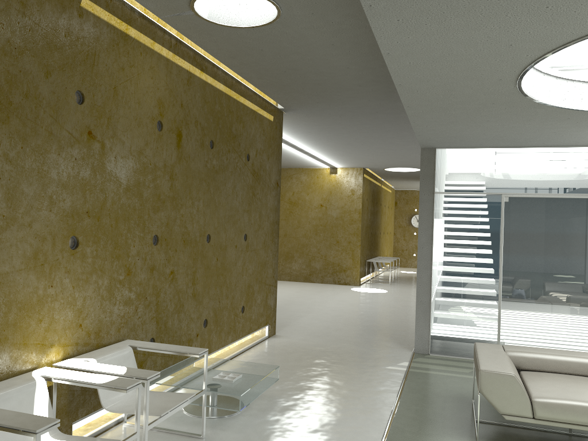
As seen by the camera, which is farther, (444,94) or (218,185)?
(218,185)

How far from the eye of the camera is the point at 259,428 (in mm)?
4038

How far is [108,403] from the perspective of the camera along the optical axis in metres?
3.43

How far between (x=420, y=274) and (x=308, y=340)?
183cm

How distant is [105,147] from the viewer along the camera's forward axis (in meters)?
3.78

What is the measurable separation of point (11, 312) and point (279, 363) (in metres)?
3.51

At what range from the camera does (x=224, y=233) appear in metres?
5.76

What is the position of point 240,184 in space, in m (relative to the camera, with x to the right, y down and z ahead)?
(-0.64, -0.44, 6.17)

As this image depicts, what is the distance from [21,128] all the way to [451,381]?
4710 millimetres

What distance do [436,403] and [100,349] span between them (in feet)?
9.97

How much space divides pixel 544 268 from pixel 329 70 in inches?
139

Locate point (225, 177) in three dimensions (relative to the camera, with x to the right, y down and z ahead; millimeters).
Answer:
(-775, -483, 5748)

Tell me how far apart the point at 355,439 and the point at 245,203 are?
3253mm

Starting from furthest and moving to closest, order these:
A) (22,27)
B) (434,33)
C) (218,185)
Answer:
(218,185), (22,27), (434,33)

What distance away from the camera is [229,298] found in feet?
19.5

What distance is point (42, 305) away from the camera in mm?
3243

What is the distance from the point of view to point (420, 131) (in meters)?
5.58

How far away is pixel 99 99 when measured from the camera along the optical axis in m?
3.69

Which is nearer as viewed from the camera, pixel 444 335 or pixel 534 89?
pixel 534 89

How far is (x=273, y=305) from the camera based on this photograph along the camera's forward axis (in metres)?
7.40

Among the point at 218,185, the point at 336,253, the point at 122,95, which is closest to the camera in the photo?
the point at 122,95

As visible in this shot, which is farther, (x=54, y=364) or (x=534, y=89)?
(x=534, y=89)

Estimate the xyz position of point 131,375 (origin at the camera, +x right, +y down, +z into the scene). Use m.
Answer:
(-1.00, 0.95, 3.13)
